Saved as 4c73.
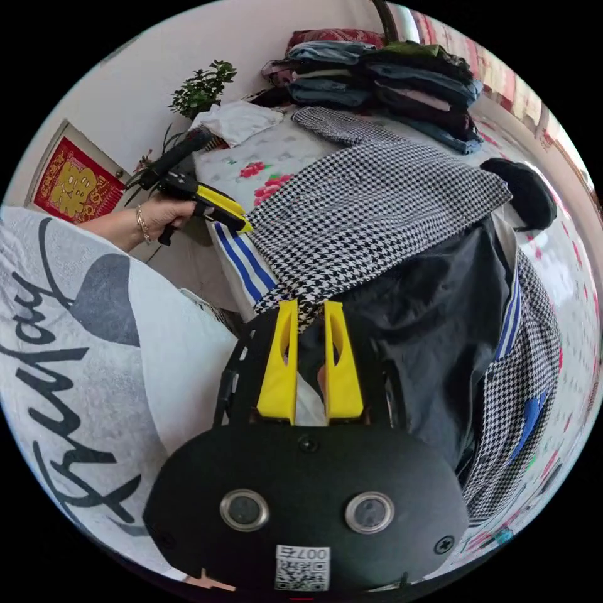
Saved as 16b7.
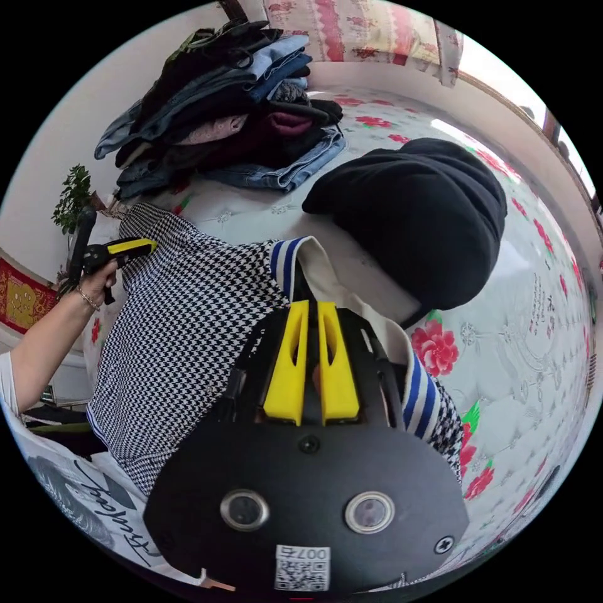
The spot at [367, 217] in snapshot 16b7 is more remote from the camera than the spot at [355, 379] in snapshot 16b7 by 0.132m.
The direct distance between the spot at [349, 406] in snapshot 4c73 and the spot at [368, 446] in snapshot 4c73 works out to 0.019m.
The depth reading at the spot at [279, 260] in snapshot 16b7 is 0.198m.
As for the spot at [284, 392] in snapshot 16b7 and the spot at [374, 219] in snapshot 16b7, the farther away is the spot at [374, 219] in snapshot 16b7.
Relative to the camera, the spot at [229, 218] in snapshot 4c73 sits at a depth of 0.207m.
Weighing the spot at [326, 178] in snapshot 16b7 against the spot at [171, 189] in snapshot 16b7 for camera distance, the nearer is the spot at [326, 178] in snapshot 16b7.
